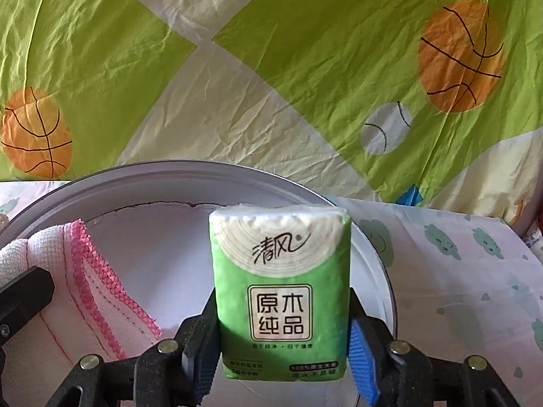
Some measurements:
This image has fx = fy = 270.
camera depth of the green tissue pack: 9.1 centimeters
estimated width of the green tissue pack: 4.7 centimeters
